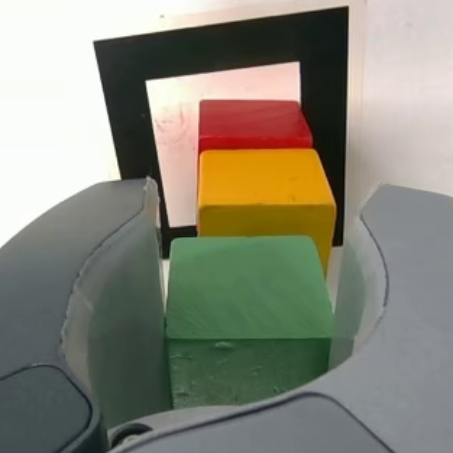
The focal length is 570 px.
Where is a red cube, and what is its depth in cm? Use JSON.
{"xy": [230, 123], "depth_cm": 21.0}
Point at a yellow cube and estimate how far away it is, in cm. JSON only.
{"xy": [255, 191], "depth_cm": 17.5}
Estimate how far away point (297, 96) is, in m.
0.226
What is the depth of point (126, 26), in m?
0.217
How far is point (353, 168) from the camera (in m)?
0.240
